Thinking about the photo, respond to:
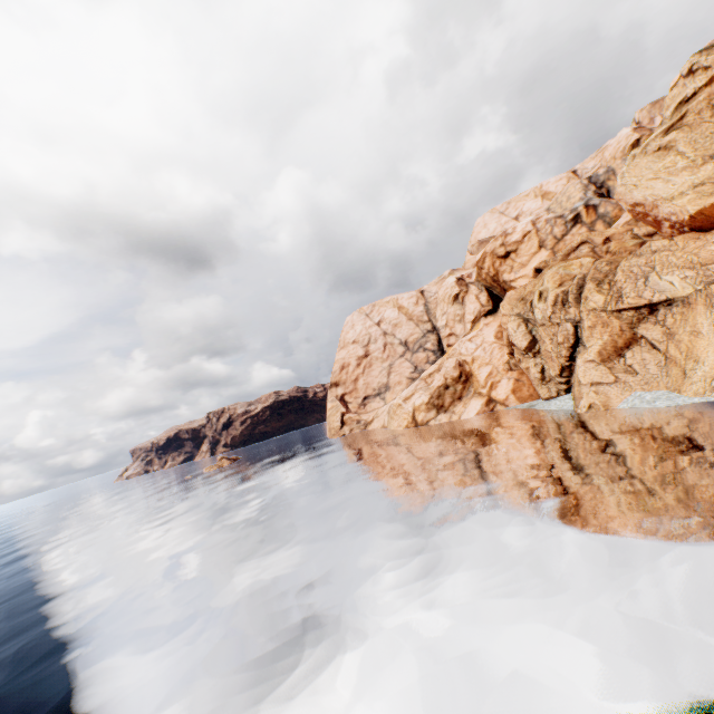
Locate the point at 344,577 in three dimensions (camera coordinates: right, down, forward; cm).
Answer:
(-58, 992, 1608)

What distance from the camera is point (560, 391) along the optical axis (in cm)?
3881

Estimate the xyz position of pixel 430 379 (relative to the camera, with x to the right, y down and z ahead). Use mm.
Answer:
(11840, 3706, 57844)

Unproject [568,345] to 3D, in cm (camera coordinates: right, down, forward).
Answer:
(2154, -119, 3638)

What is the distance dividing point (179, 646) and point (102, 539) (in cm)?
3471

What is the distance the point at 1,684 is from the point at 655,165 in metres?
60.6

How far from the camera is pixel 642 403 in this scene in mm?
28891

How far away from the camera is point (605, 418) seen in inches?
1120

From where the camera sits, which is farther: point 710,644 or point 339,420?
point 339,420

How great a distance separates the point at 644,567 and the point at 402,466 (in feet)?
72.3

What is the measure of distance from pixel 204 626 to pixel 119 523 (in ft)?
134

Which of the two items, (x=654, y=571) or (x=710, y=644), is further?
(x=654, y=571)

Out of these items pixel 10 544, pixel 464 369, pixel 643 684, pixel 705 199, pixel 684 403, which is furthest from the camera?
pixel 10 544

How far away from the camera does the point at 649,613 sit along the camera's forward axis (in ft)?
31.2

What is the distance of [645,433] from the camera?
22562mm

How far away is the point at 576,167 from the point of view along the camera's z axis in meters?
71.9

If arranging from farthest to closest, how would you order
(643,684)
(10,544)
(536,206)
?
(536,206), (10,544), (643,684)

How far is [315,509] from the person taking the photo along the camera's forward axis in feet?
90.5

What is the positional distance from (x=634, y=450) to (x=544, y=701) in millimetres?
17237

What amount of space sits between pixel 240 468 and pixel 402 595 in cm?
6024

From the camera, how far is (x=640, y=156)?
122 ft

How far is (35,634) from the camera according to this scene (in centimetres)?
1998

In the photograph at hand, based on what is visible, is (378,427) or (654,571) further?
(378,427)
